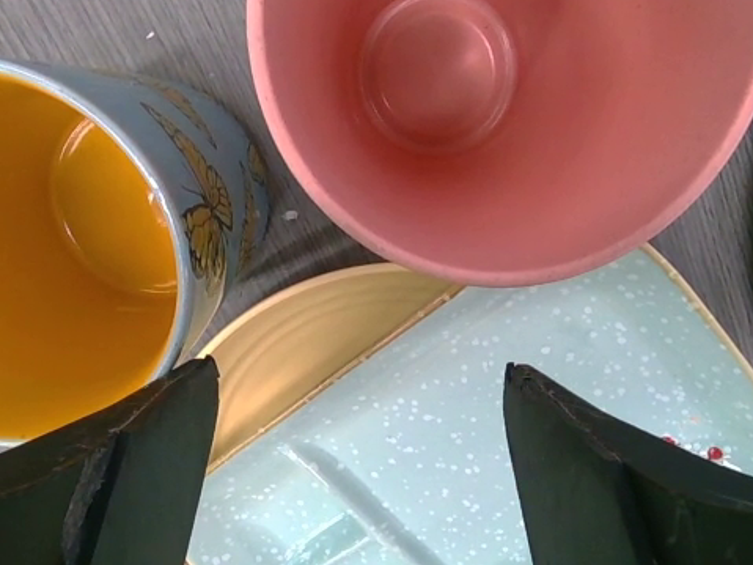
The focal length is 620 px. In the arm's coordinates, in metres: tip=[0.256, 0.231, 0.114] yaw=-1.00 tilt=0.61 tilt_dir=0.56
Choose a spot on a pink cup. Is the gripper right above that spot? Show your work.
Pink cup: at (502, 103)
Where the gripper would land: (358, 297)
Error right in the picture ≈ 0.052 m
Error up in the picture ≈ 0.069 m
Picture right, in the arm's axes = (cos(yaw), sin(yaw)) = (cos(-1.00), sin(-1.00)) = (0.540, -0.841)
Picture up, in the arm's axes = (-sin(yaw), cos(yaw)) = (0.841, 0.540)
Move = error right × picture right + error up × picture up = 0.052 × (0.540, -0.841) + 0.069 × (0.841, 0.540) = (0.086, -0.006) m
Goal = tip + move = (0.256, 0.231) + (0.086, -0.006) = (0.342, 0.225) m
Distance to move = √(0.086² + (-0.006)²) = 0.086 m
Lined up (within 0.02 m)? 0.086 ≥ 0.02, so no
